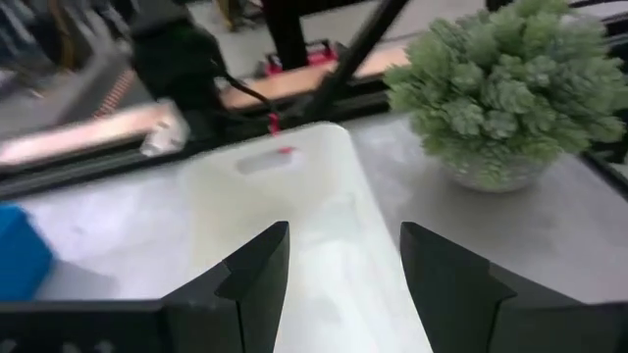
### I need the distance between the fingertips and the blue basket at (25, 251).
Approximately 0.322 meters.

